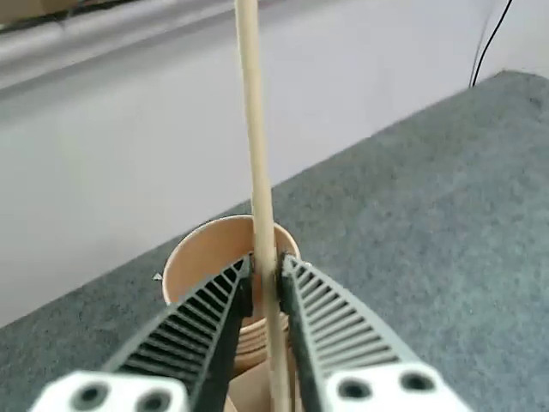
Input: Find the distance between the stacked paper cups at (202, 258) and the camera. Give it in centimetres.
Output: I'd estimate 23.4 cm.
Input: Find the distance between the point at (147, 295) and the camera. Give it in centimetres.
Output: I'd estimate 42.9 cm.
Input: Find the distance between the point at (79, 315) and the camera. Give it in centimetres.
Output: I'd estimate 42.5 cm.
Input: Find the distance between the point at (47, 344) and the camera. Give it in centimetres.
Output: I'd estimate 40.5 cm.
